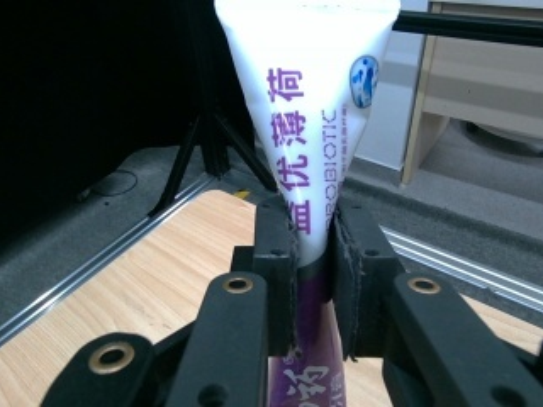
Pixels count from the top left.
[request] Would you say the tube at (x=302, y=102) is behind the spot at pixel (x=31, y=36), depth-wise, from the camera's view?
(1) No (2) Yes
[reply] (1) No
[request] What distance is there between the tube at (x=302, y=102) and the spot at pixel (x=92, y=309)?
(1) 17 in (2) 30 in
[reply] (1) 17 in
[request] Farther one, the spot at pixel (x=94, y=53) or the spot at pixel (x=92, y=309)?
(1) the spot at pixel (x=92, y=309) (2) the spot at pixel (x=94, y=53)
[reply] (2) the spot at pixel (x=94, y=53)
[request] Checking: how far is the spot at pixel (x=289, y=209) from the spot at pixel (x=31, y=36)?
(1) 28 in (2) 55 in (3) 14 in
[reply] (2) 55 in
